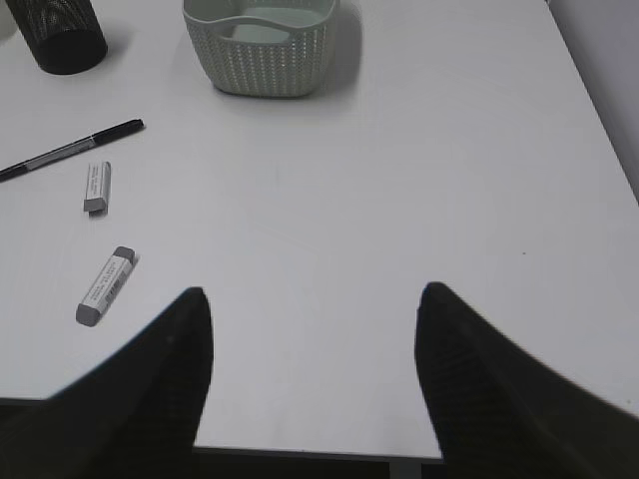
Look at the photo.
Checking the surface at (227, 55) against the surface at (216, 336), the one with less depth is the surface at (216, 336).
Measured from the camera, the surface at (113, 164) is 18 inches away.
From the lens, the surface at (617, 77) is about 20 inches away.
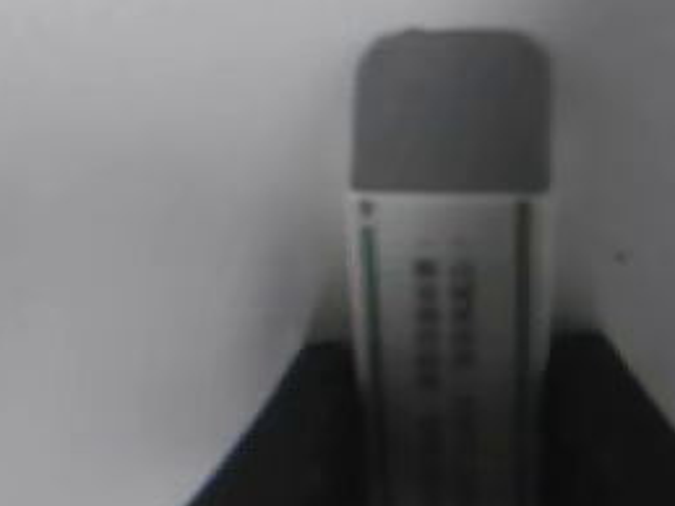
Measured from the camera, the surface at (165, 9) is 4 inches away.
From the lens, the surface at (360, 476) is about 4 inches away.
